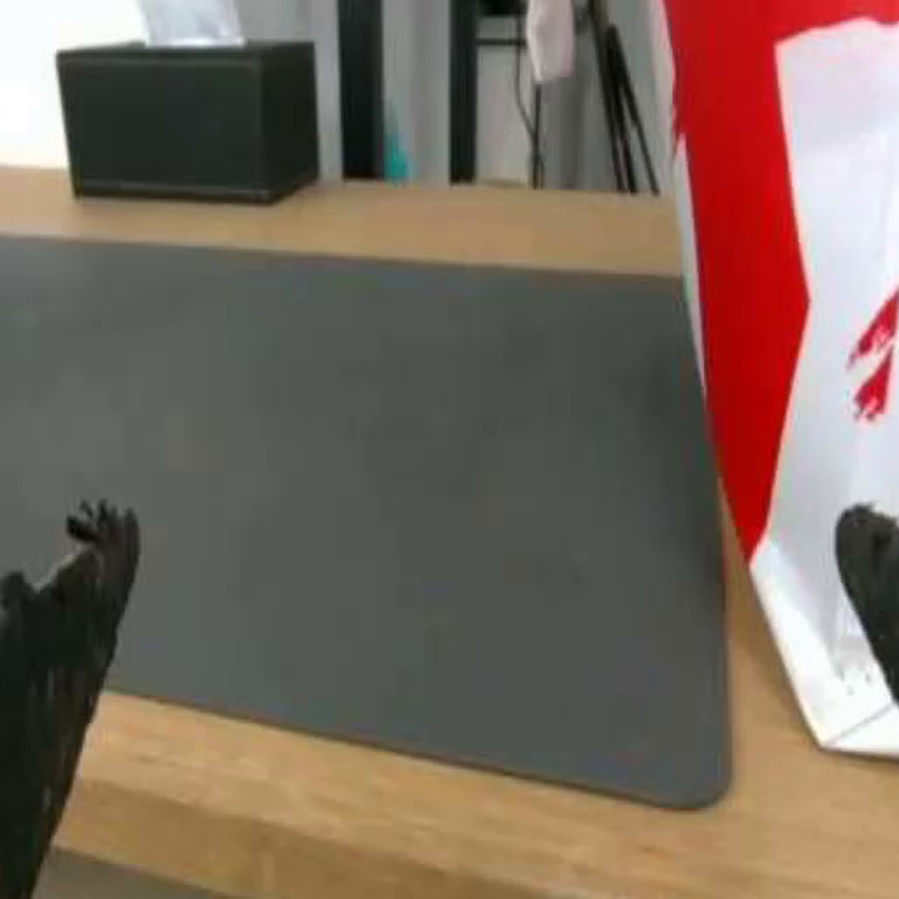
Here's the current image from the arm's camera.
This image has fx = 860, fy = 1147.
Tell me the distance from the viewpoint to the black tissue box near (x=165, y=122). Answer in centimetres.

Around 75.5cm.

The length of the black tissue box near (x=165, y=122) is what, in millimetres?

Somewhere around 227mm.

